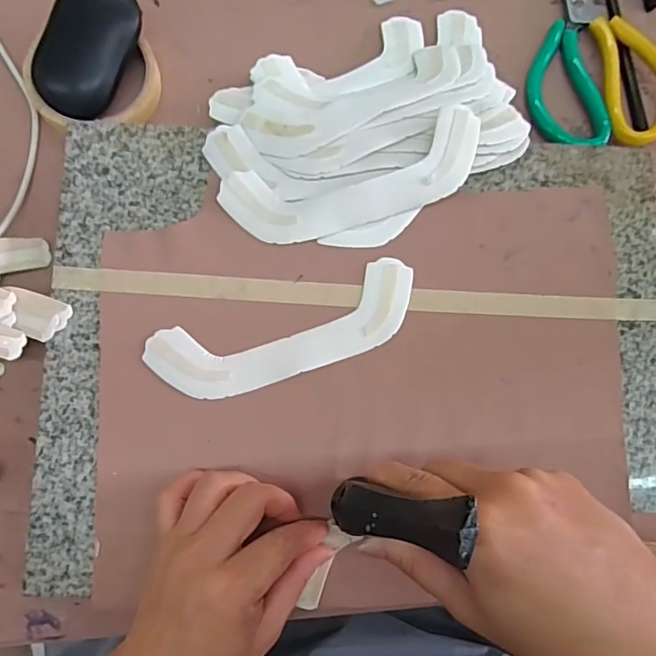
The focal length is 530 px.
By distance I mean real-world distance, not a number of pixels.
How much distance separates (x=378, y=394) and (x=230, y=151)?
18.2 centimetres

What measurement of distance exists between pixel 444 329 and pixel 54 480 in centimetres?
25.5

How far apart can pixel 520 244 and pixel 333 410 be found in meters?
0.17

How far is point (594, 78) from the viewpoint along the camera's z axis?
412mm

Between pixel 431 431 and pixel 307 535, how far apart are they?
9.7 cm

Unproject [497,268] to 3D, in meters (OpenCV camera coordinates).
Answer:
(0.111, -0.037, 0.351)

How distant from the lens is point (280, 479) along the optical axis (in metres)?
0.30

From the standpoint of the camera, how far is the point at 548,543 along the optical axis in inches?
7.44

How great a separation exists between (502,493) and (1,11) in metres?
0.46

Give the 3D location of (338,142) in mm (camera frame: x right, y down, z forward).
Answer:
(7, -114, 344)

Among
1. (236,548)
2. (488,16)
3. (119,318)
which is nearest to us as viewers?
(236,548)

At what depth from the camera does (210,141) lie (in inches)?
14.01

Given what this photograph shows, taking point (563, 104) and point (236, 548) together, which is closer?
point (236, 548)

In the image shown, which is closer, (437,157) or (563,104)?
(437,157)

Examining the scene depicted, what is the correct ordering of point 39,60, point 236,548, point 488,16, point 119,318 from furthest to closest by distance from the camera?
1. point 488,16
2. point 39,60
3. point 119,318
4. point 236,548

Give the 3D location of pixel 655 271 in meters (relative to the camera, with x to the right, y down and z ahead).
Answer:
(0.217, -0.035, 0.355)

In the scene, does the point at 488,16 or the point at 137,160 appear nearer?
the point at 137,160

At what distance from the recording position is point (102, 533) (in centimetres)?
29.4

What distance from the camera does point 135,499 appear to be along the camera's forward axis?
0.30 meters

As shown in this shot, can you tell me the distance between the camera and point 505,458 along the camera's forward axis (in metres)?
0.31

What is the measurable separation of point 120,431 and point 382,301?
0.589 feet

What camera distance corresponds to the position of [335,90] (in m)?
0.37

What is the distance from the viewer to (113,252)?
1.114ft
